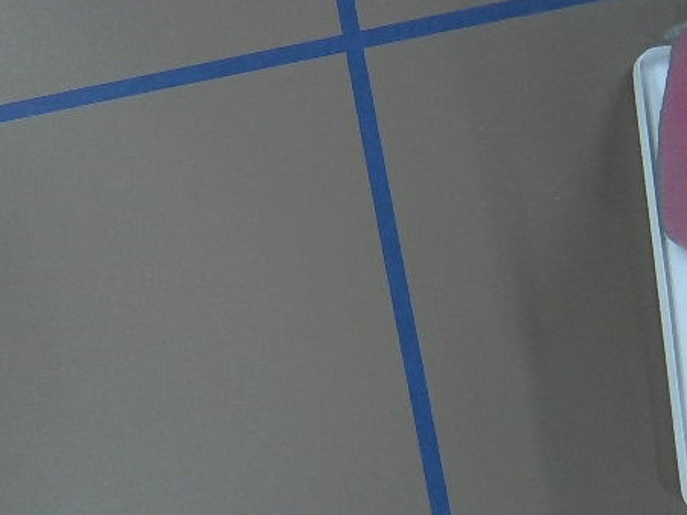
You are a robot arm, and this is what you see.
Checking: how far is the surface at x=599, y=177 from the surface at x=468, y=366?
1: 8 inches 2: 5 inches

2

What's the camera's distance to the surface at x=599, y=177?
1: 15 inches 2: 7 inches 3: 2 inches 4: 4 inches

1

Can you tell how far the surface at x=232, y=221 is from the camera?
1: 15 inches 2: 4 inches 3: 2 inches 4: 8 inches

1

Please tell me the depth of the surface at x=468, y=366 as seen from the camera.
1: 9 inches 2: 15 inches 3: 3 inches 4: 5 inches

2

Length of the straight line joining the surface at x=232, y=221 and the surface at x=564, y=467?
1: 9 inches 2: 5 inches

1

what depth is the surface at x=136, y=86 at
1: 23 inches 2: 15 inches

2

